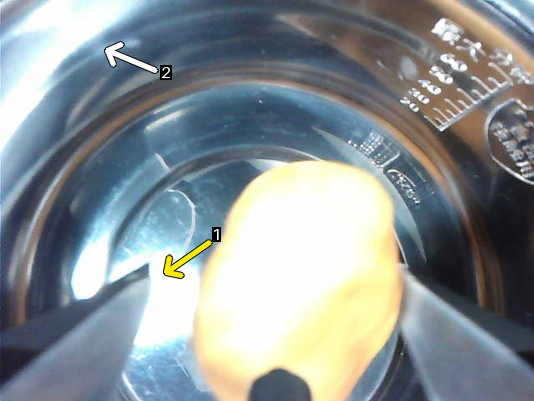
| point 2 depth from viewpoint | 10 centimeters |
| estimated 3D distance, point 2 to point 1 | 10 centimeters |
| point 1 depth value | 17 centimeters |
